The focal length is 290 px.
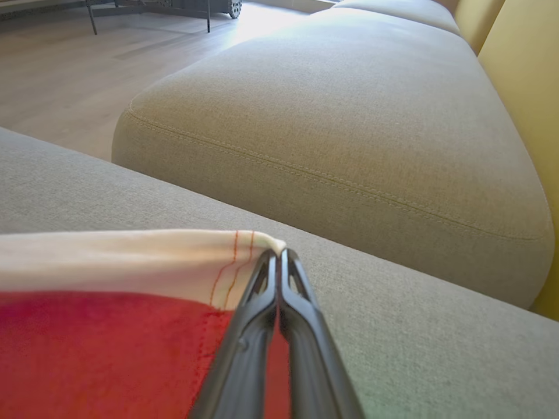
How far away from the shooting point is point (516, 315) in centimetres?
15.2

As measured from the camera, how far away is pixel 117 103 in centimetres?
114.1

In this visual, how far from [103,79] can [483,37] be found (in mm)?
1592

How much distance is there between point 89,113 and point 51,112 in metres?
0.137

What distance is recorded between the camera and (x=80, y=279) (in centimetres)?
13.2

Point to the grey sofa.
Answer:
[366, 116]

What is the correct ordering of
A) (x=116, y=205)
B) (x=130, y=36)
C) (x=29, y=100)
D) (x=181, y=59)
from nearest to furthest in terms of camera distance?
(x=116, y=205)
(x=29, y=100)
(x=181, y=59)
(x=130, y=36)

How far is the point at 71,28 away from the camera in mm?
1891

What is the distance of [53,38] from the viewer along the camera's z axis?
1.706m

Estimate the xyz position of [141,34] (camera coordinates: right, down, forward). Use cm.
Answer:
(-89.1, -113.5, 190.4)

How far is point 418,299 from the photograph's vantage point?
0.490 feet

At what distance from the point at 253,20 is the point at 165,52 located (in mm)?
1213

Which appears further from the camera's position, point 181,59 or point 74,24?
point 74,24

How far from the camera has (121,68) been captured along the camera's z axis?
1.426 m

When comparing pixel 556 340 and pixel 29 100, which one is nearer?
pixel 556 340

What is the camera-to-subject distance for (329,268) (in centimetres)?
16.0

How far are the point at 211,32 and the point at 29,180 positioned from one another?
230.4 centimetres

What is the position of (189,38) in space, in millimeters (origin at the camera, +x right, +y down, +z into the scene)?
(-588, -1118, 1938)
